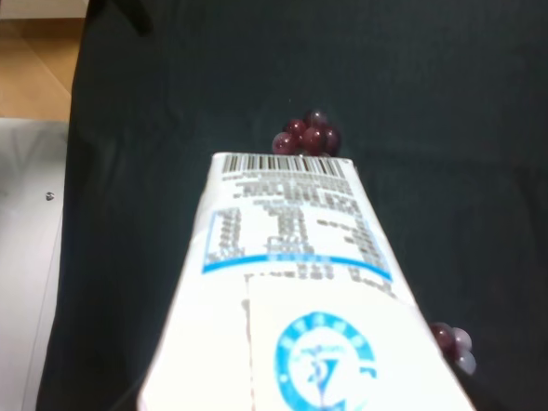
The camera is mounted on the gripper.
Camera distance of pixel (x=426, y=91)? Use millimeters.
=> That's 409 mm.
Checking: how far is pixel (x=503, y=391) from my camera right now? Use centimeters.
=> It's 36.1 cm away.
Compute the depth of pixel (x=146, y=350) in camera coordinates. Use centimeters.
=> That's 37.3 cm.
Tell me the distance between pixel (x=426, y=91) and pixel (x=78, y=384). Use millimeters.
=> 309 mm
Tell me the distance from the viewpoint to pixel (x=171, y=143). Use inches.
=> 15.8 in from the camera.
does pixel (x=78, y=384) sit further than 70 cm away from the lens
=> No
